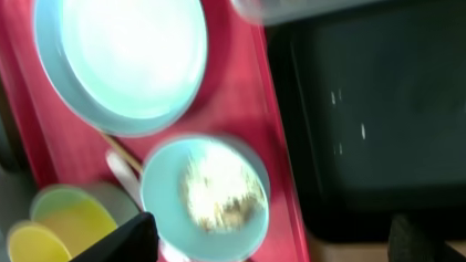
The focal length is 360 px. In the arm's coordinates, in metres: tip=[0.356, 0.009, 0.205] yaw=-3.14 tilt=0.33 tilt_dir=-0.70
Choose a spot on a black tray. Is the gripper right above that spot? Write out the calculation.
Black tray: pixel (454, 86)
Where the gripper would land: (338, 86)
Offset right in the image ~ 0.087 m
Offset up in the image ~ 0.006 m
Image right, in the arm's axes = (cos(yaw), sin(yaw)) = (cos(-3.14), sin(-3.14)) = (-1.000, -0.002)
Image up, in the arm's axes = (-sin(yaw), cos(yaw)) = (0.002, -1.000)
Move = offset right * image right + offset up * image up = 0.087 * (-1.000, -0.002) + 0.006 * (0.002, -1.000) = (-0.087, -0.006) m
Target = tip + move = (0.356, 0.009) + (-0.087, -0.006) = (0.269, 0.003) m
Distance to move = sqrt((-0.087)**2 + (-0.006)**2) = 0.087 m
Lined up (within 0.02 m)? 0.087 >= 0.02, so no
